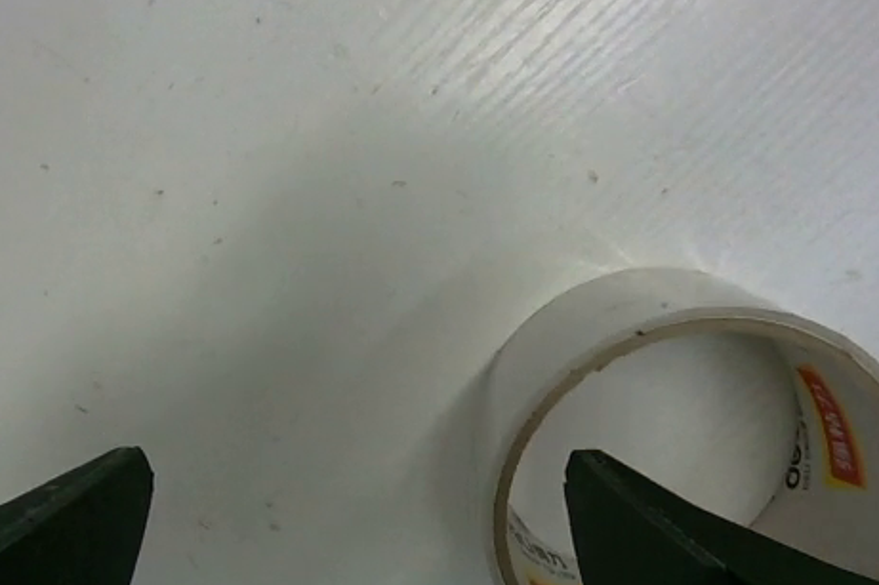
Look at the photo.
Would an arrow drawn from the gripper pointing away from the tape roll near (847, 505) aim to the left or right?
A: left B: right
A
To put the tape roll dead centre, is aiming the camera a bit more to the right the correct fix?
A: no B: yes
B
